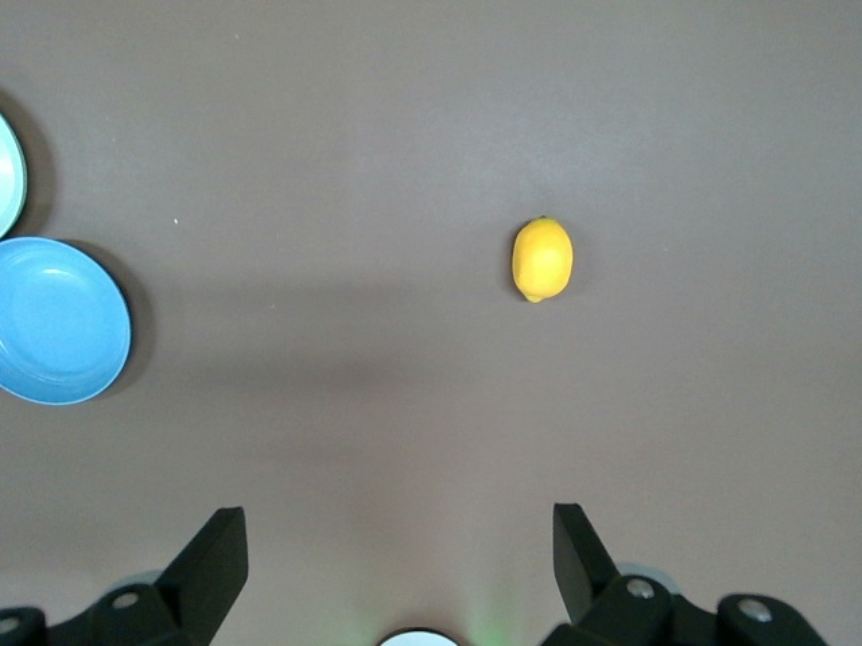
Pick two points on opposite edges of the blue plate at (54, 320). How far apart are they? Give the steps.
Actual size ≈ 19.0 cm
Edge pixels: (65, 242), (65, 403)
Size in pixels = 403 - 242 = 161 px
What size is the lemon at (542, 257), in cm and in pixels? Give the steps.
Actual size ≈ 8.6 cm
Edge pixels: (542, 217), (542, 300)
Size in pixels = 300 - 217 = 83 px
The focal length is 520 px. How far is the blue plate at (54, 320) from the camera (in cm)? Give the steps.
Distance = focal length * actual size / size in pixels = 520 * 19.0 / 161 = 61.4 cm
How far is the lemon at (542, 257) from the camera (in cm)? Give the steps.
Distance = focal length * actual size / size in pixels = 520 * 8.6 / 83 = 53.9 cm
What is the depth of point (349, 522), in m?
0.669
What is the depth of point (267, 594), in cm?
69.6
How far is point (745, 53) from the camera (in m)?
0.538
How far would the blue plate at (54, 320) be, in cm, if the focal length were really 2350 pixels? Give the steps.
Distance = focal length * actual size / size in pixels = 2350 * 19.0 / 161 = 277.3 cm
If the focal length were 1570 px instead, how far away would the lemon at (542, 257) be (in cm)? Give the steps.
Distance = focal length * actual size / size in pixels = 1570 * 8.6 / 83 = 162.7 cm
